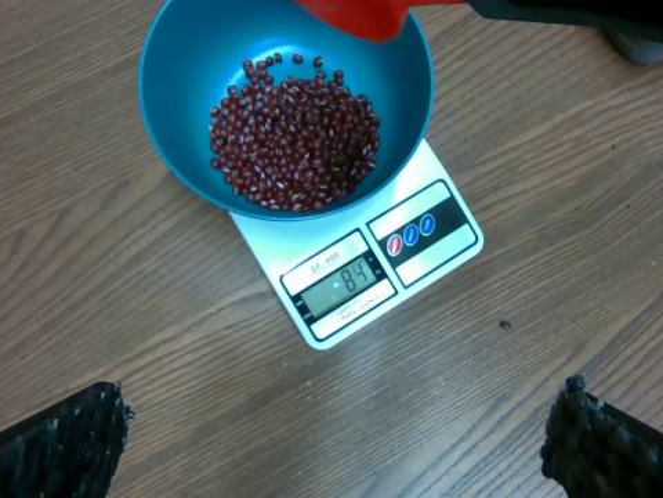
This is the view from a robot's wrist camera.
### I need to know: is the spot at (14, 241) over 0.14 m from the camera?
yes

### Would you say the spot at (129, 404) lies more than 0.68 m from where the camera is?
no

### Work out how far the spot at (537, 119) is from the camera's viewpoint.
0.364 m

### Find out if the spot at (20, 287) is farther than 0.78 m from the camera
no

